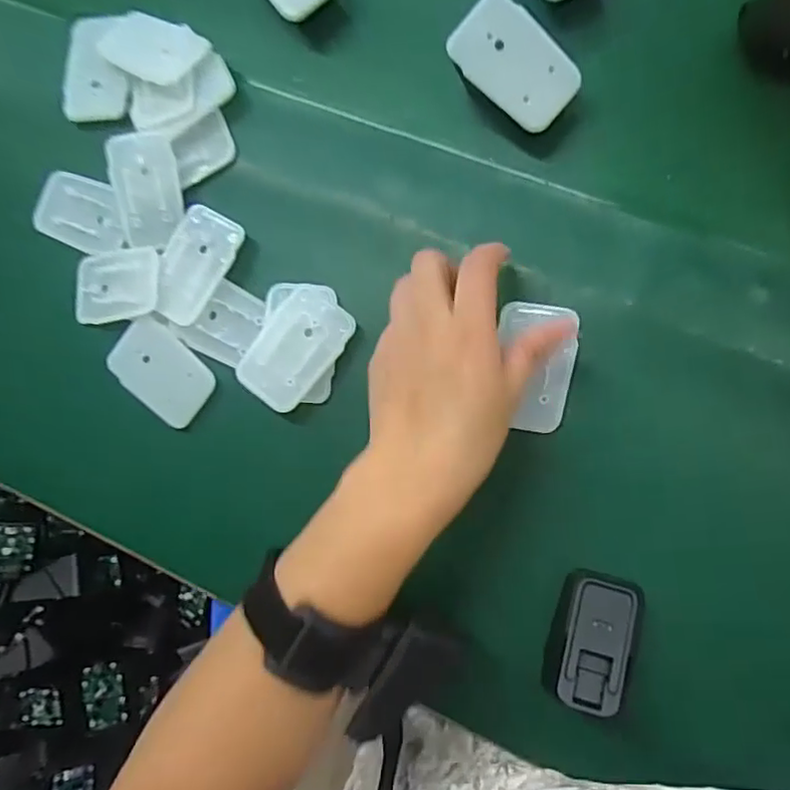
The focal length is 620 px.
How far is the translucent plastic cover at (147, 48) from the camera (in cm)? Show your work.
Opposite edges: (109, 26), (194, 68)
True size ≈ 5.8 cm
Apparent size = √((194 − 109)² + (68 − 26)²) = 95 px
Distance = focal length × true size ÷ apparent size = 620 × 5.8 ÷ 95 = 37.9 cm
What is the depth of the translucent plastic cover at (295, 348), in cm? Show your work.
Opposite edges: (332, 291), (266, 406)
True size ≈ 7.7 cm
Apparent size = √((332 − 266)² + (406 − 291)²) = 133 px
Distance = focal length × true size ÷ apparent size = 620 × 7.7 ÷ 133 = 35.9 cm
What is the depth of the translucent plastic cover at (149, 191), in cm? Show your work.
Opposite edges: (135, 132), (158, 251)
True size ≈ 7.4 cm
Apparent size = √((158 − 135)² + (251 − 132)²) = 121 px
Distance = focal length × true size ÷ apparent size = 620 × 7.4 ÷ 121 = 37.9 cm
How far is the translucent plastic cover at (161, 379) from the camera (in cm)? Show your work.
Opposite edges: (121, 336), (203, 407)
True size ≈ 6.6 cm
Apparent size = √((203 − 121)² + (407 − 336)²) = 108 px
Distance = focal length × true size ÷ apparent size = 620 × 6.6 ÷ 108 = 37.9 cm
